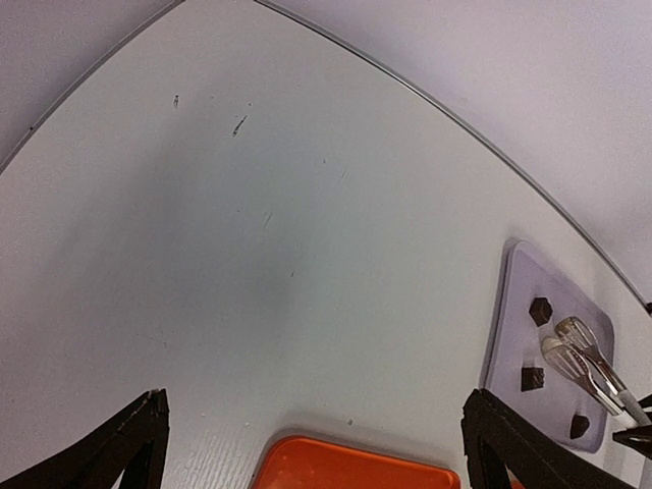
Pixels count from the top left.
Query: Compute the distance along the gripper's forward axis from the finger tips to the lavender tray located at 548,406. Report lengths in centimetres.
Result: That'd be 13.9 centimetres.
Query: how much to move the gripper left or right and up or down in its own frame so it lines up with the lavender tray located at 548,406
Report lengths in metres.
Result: Move 0.277 metres to the right and 0.229 metres down.
